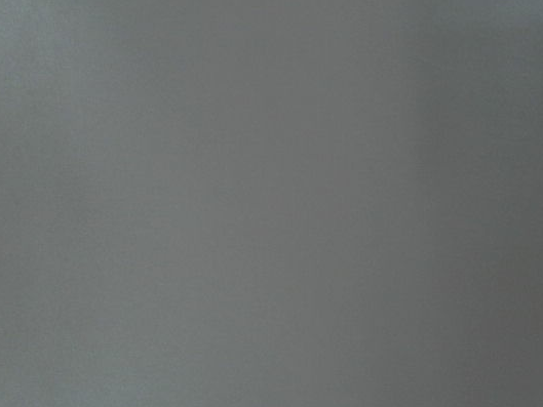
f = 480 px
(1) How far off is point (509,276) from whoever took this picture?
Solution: roughly 0.352 meters
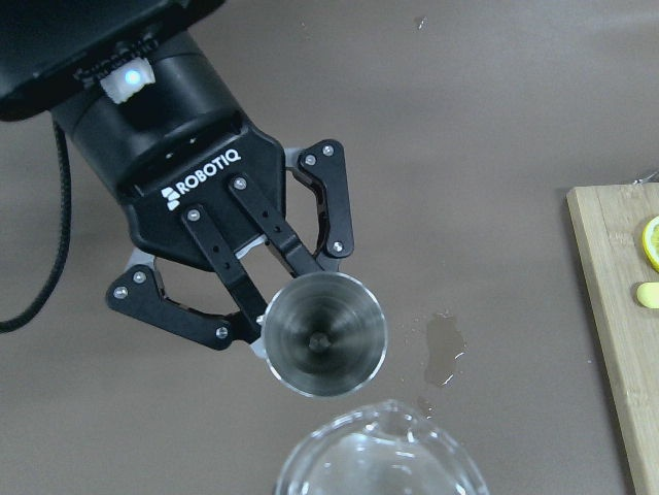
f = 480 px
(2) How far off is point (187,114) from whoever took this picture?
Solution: roughly 0.209 meters
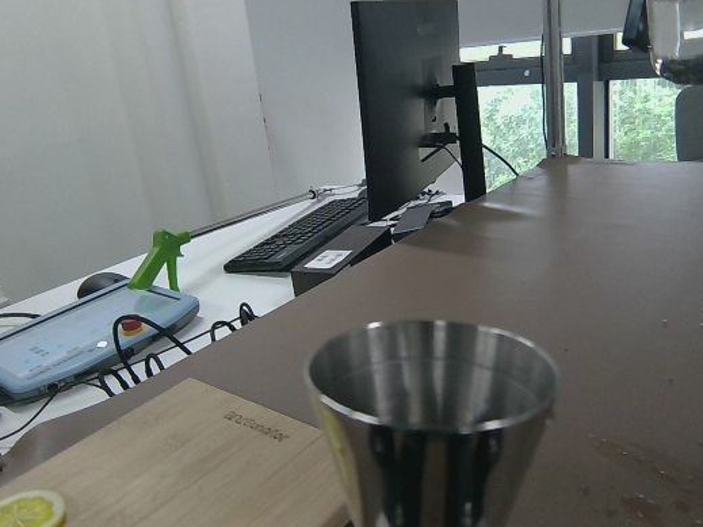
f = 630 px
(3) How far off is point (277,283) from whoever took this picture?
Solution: roughly 1.118 meters
